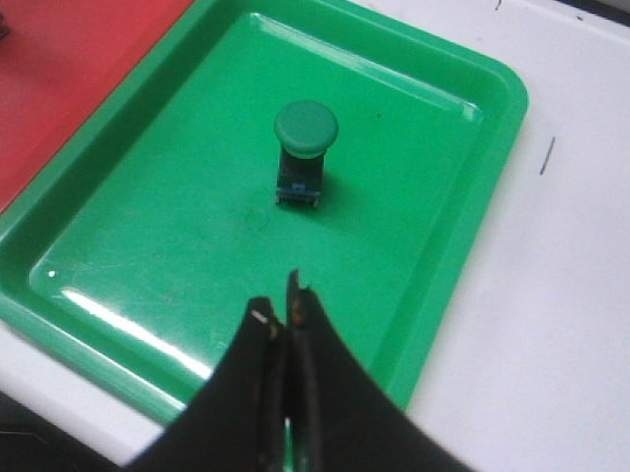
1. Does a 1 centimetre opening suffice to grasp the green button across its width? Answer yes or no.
No
